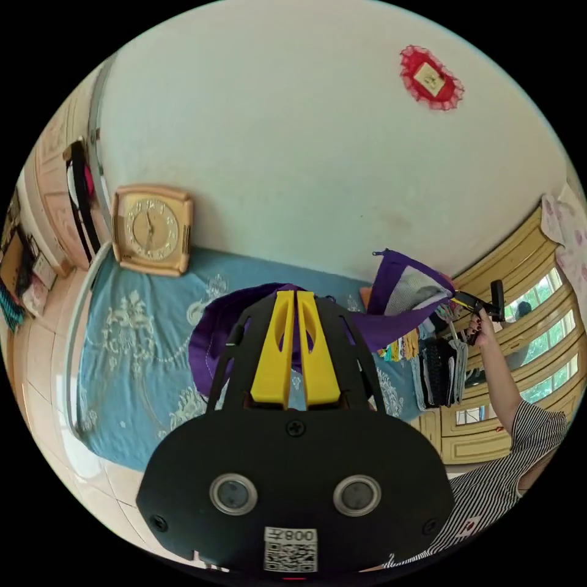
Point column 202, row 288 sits 60.4 centimetres from the camera.
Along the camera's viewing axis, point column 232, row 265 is 70.0 centimetres out.
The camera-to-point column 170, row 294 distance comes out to 54.0 centimetres.
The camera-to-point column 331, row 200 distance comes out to 53.9 centimetres.
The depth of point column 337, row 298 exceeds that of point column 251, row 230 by 23.2 centimetres.
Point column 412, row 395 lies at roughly 76.3 centimetres from the camera.
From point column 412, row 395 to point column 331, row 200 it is 109.7 centimetres.
